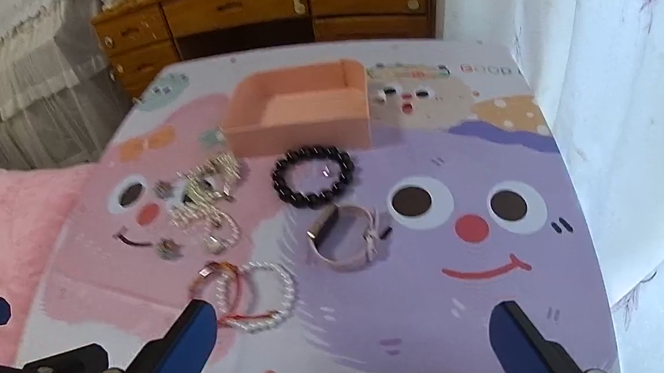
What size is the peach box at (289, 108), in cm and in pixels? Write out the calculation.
True size ≈ 18.4 cm
Edge pixels: (226, 113), (368, 103)
Size in the image = √((368 - 226)² + (113 - 103)²) = 142 px
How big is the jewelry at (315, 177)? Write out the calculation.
True size ≈ 8.8 cm
Edge pixels: (271, 177), (352, 177)
Size in the image = 352 - 271 = 81 px
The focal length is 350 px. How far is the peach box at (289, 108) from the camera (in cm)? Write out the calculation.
Depth = focal length · true size / size in the image = 350 · 18.4 / 142 = 45.4 cm
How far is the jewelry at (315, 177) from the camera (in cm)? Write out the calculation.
Depth = focal length · true size / size in the image = 350 · 8.8 / 81 = 38.0 cm
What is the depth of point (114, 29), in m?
0.939
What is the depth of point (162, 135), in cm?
47.1
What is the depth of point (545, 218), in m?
0.319
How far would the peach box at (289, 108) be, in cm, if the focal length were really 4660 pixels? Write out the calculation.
Depth = focal length · true size / size in the image = 4660 · 18.4 / 142 = 603.8 cm
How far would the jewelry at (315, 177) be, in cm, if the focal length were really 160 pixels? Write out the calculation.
Depth = focal length · true size / size in the image = 160 · 8.8 / 81 = 17.4 cm
